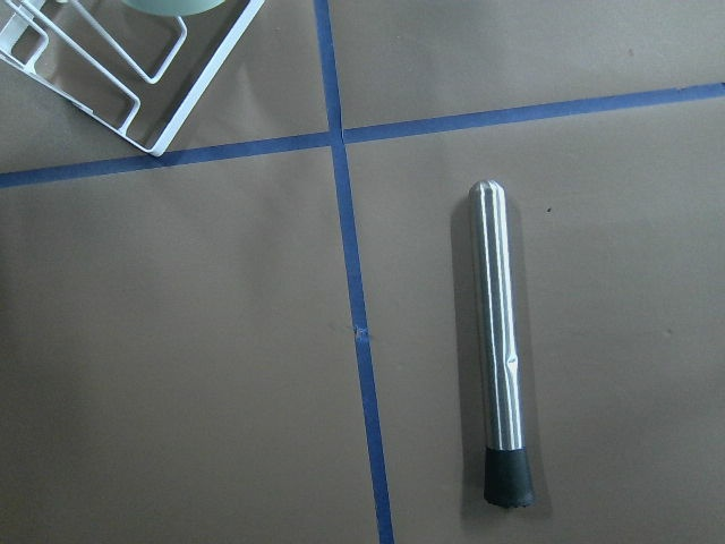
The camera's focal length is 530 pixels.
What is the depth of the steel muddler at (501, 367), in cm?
34.4
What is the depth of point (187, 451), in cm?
35.7
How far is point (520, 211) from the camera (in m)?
0.357
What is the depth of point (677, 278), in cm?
35.5
